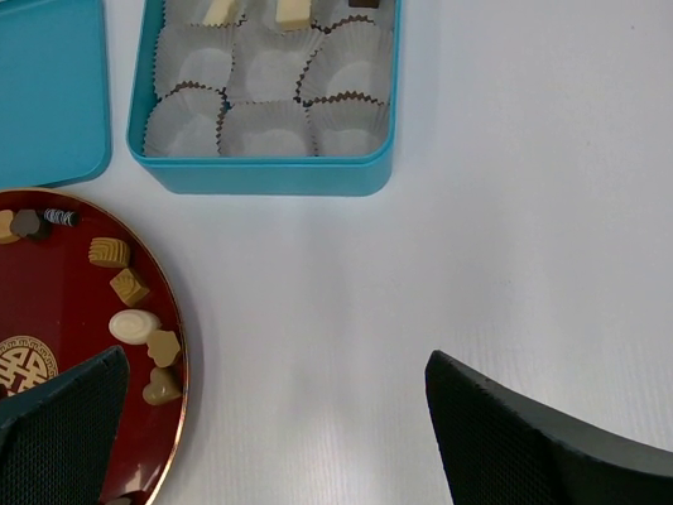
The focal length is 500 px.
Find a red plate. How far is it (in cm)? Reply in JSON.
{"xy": [33, 296], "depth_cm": 39.8}
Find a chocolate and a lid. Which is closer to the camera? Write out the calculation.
Chocolate: at (30, 226), depth ≈ 39.0 cm
Lid: at (10, 81), depth ≈ 44.0 cm
Comparison: 39.0 < 44.0
Closer: chocolate
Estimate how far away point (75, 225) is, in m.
0.399
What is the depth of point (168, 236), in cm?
38.8
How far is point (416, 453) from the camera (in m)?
0.330
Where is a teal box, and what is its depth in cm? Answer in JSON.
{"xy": [361, 176], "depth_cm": 33.0}
